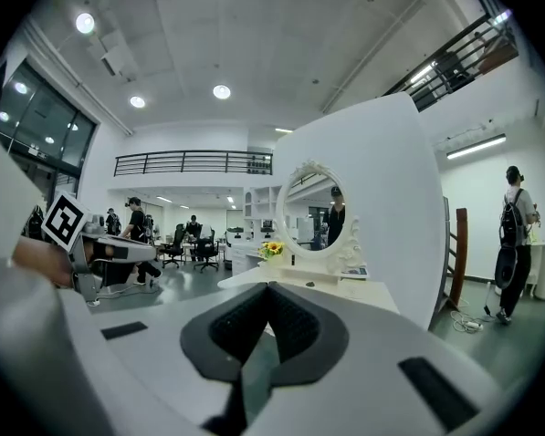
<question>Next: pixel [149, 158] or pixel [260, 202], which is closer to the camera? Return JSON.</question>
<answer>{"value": "pixel [260, 202]"}</answer>
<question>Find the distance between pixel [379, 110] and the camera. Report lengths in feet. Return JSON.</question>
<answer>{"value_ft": 2.5}</answer>
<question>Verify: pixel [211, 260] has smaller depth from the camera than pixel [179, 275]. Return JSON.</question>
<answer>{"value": false}</answer>
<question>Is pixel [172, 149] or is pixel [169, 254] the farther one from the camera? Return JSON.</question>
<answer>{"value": "pixel [172, 149]"}</answer>
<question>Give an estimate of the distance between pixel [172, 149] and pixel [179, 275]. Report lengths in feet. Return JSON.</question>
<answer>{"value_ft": 13.6}</answer>
